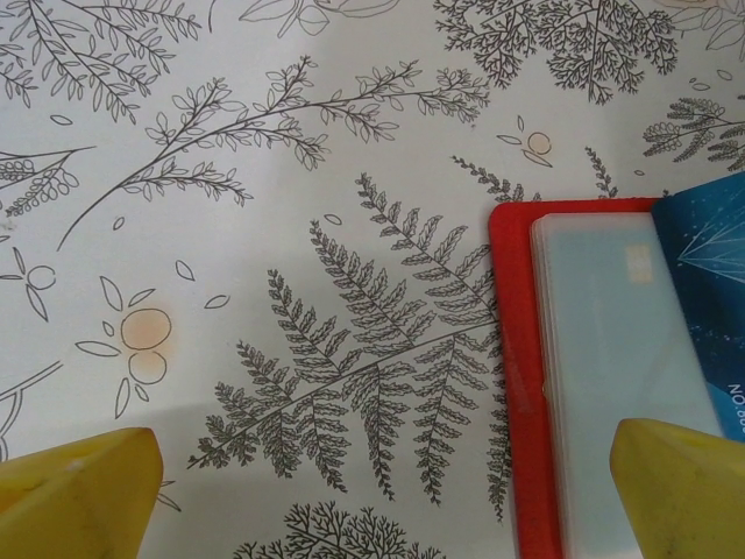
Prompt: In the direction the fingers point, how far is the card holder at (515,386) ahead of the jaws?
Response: 1.2 in along the approach axis.

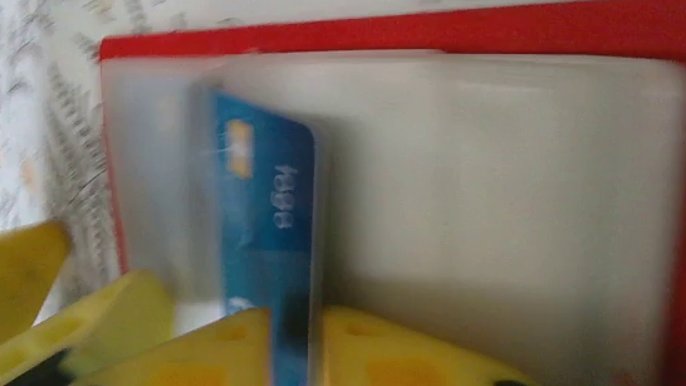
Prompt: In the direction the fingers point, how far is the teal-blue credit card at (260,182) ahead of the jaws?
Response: 0.7 in along the approach axis.

